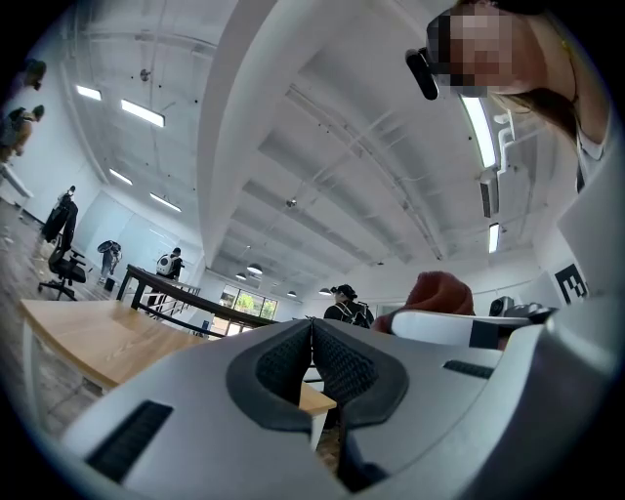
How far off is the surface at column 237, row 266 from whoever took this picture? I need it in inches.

About 300.0 in

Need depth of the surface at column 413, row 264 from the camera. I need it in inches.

About 203.4 in

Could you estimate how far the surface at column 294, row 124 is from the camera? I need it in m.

About 2.044 m

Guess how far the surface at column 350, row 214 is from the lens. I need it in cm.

About 351.0 cm

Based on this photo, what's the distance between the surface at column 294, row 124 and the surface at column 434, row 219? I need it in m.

About 3.682 m

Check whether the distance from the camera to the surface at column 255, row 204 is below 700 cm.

Yep

